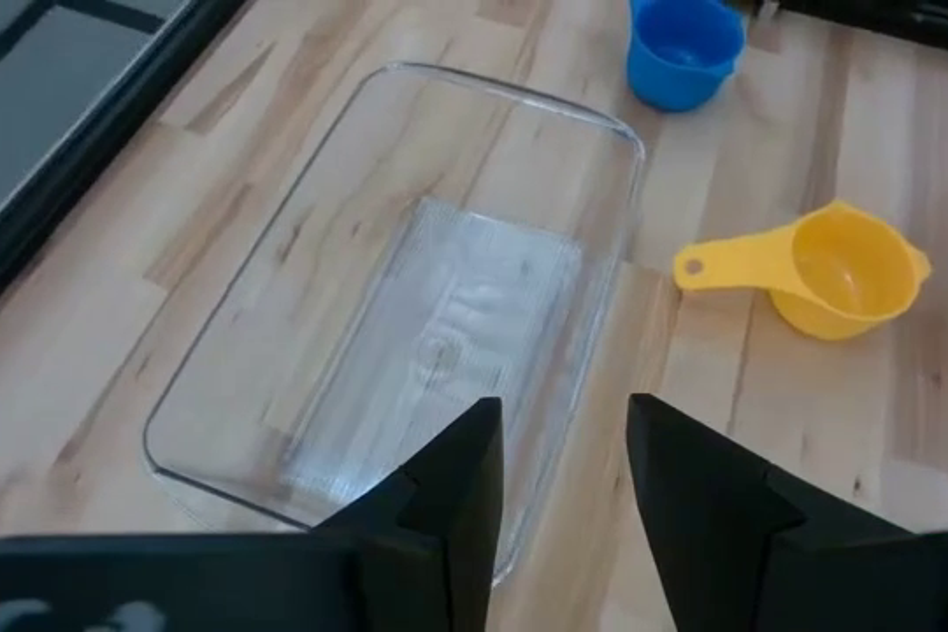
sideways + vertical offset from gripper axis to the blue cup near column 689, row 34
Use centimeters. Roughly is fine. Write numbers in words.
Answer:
Twelve centimetres right, eleven centimetres up.
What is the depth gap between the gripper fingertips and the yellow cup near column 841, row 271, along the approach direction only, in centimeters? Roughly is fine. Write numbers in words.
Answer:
Twenty-five centimetres.
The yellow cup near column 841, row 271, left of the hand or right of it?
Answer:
Right.
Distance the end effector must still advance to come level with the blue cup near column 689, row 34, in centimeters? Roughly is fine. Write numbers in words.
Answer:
Thirty-eight centimetres.
